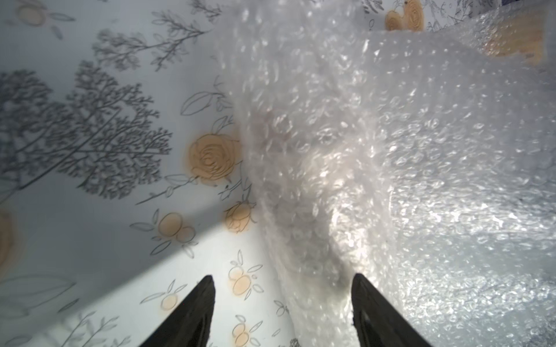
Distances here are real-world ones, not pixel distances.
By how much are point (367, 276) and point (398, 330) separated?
5.4 cm

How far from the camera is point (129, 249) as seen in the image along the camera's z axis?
101 millimetres

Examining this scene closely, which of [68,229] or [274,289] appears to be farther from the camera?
[274,289]

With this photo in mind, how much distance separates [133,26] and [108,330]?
0.144 metres

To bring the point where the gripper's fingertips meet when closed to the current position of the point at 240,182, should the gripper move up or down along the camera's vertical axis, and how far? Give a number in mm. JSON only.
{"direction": "up", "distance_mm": 44}

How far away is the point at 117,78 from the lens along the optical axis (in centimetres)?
9.5

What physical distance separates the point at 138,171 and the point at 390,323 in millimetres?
126

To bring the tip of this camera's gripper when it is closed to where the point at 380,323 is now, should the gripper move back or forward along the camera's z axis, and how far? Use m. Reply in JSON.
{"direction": "back", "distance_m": 0.026}

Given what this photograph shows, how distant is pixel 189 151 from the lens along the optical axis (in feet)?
0.367

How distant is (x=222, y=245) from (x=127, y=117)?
0.084 metres

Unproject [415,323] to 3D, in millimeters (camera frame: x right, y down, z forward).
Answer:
(105, 111, 152)

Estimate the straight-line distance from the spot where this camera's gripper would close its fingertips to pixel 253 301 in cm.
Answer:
5.7

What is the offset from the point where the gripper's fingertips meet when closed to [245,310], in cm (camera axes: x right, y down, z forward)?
(-2.4, 3.9, 3.9)

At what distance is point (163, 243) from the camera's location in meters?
0.108

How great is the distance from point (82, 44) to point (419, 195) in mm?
190

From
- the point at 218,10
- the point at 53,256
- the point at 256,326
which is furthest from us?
the point at 256,326

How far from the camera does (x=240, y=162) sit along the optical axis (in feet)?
0.415

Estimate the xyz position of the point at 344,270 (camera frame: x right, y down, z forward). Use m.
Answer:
(0.035, 0.049, 0.105)

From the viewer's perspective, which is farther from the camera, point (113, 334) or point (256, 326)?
point (256, 326)

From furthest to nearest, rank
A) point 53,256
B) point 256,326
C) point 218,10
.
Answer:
point 256,326, point 218,10, point 53,256

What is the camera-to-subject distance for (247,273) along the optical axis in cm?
13.3

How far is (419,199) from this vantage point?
0.120m

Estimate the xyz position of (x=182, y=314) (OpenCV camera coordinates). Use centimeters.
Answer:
(-3.5, 4.7, 6.9)

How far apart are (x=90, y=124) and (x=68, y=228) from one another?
4.6 centimetres

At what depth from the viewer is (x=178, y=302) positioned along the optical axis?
0.373ft

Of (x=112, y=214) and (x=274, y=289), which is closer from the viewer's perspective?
(x=112, y=214)

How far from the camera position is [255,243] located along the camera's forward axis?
0.442 feet
